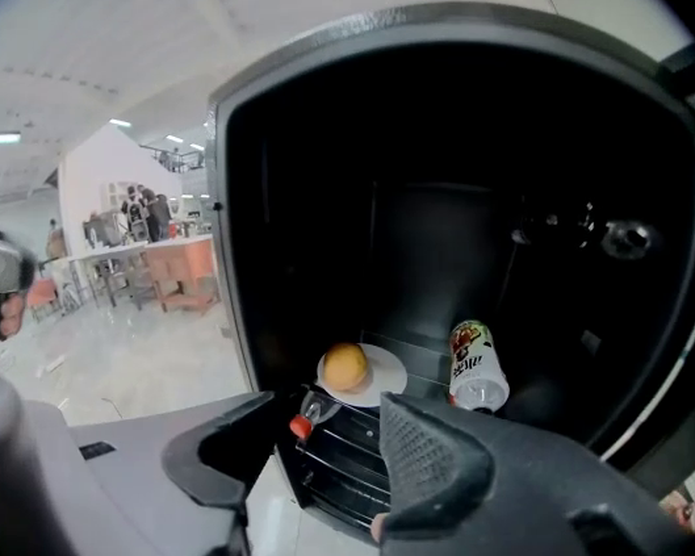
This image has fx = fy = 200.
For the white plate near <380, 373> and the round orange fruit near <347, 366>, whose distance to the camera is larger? Looks like the white plate.
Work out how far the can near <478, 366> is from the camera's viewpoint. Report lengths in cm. Roughly 24.7cm.
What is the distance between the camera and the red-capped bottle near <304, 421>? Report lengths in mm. About 275mm.
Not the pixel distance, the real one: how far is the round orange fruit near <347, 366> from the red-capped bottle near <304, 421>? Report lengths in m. Straight line: 0.124m.
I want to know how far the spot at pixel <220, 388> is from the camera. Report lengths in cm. 108.0cm.
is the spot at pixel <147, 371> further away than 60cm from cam yes
